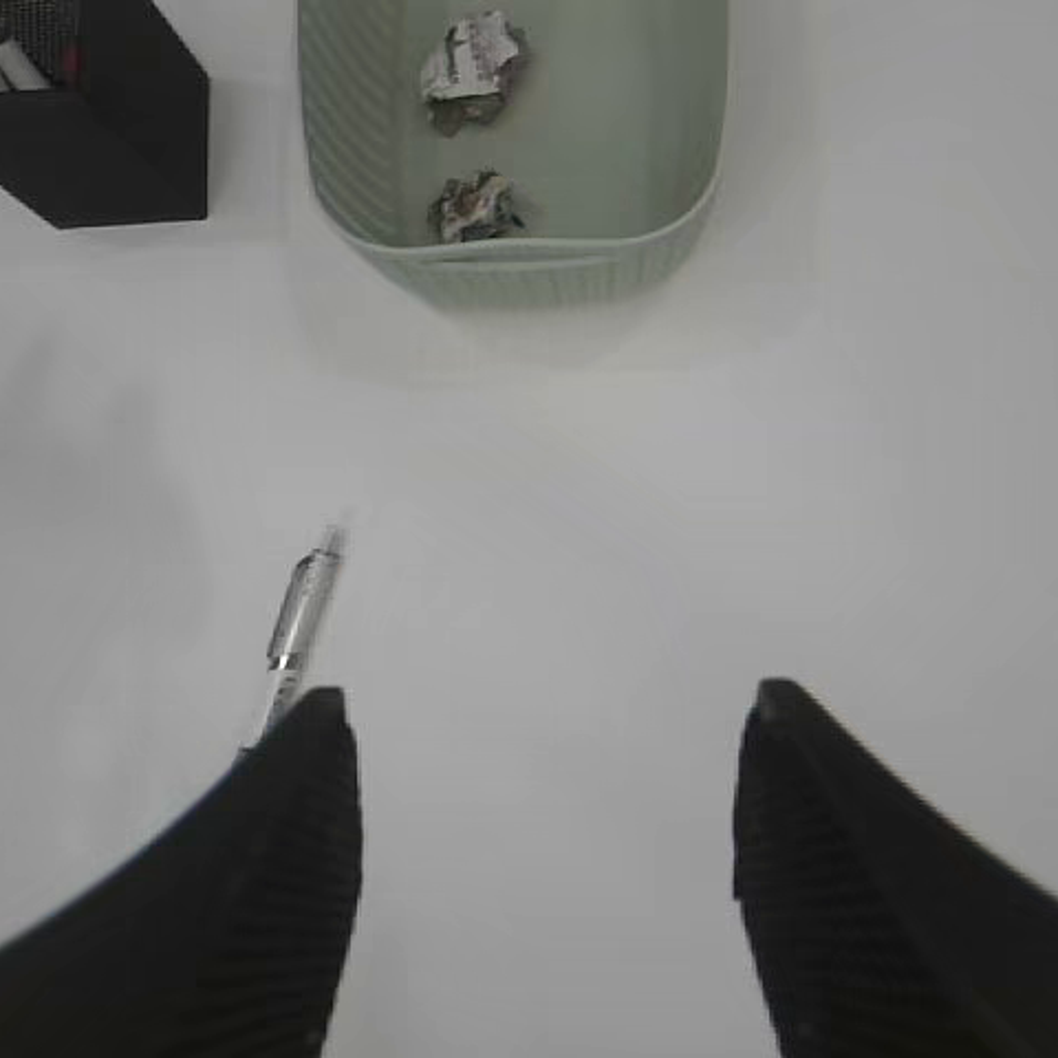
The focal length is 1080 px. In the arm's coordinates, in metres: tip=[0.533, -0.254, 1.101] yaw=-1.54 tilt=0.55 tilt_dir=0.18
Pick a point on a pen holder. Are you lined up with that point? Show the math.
Pen holder: pixel (100, 148)
Where the gripper would land: (600, 645)
Offset right in the image ~ -0.191 m
Offset up in the image ~ 0.195 m
Image right, in the arm's axes = (cos(yaw), sin(yaw)) = (cos(-1.54), sin(-1.54)) = (0.031, -1.000)
Image up, in the arm's axes = (-sin(yaw), cos(yaw)) = (1.000, 0.031)
Move = offset right * image right + offset up * image up = -0.191 * (0.031, -1.000) + 0.195 * (1.000, 0.031) = (0.189, 0.197) m
Goal = tip + move = (0.533, -0.254) + (0.189, 0.197) = (0.722, -0.057) m
Length of the move = sqrt(0.189**2 + 0.197**2) = 0.273 m
Lined up (within 0.02 m)? 0.273 >= 0.02, so no
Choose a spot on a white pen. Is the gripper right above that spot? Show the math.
White pen: pixel (7, 54)
Where the gripper would land: (600, 645)
Offset right in the image ~ -0.227 m
Offset up in the image ~ 0.232 m
Image right, in the arm's axes = (cos(yaw), sin(yaw)) = (cos(-1.54), sin(-1.54)) = (0.031, -1.000)
Image up, in the arm's axes = (-sin(yaw), cos(yaw)) = (1.000, 0.031)
Move = offset right * image right + offset up * image up = -0.227 * (0.031, -1.000) + 0.232 * (1.000, 0.031) = (0.225, 0.234) m
Goal = tip + move = (0.533, -0.254) + (0.225, 0.234) = (0.758, -0.020) m
Length of the move = sqrt(0.225**2 + 0.234**2) = 0.325 m
Lined up (within 0.02 m)? 0.325 >= 0.02, so no
